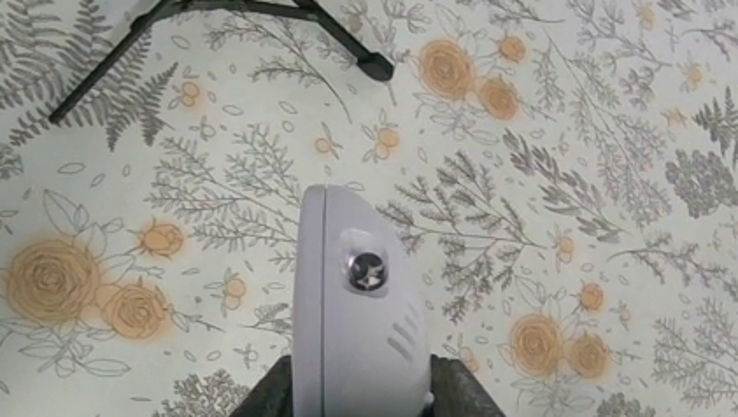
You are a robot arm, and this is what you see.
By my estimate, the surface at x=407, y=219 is 448mm from the camera.
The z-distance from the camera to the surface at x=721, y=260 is 544mm.
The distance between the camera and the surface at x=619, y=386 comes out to 481mm.
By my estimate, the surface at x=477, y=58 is 498mm from the camera.
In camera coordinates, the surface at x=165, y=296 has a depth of 382mm.
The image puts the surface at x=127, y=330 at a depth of 371mm.
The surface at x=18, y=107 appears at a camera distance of 378mm.
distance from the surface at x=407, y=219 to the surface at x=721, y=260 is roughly 257mm
